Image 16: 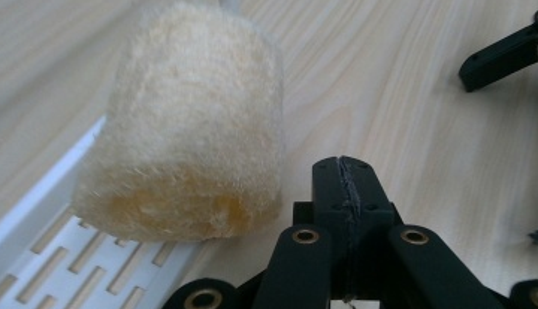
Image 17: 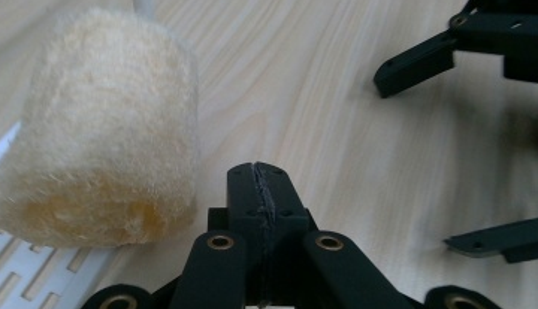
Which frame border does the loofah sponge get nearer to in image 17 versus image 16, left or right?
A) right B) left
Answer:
B)
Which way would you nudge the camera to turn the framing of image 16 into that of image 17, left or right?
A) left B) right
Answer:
B)
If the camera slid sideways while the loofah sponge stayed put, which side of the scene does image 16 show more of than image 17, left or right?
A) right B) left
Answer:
B)
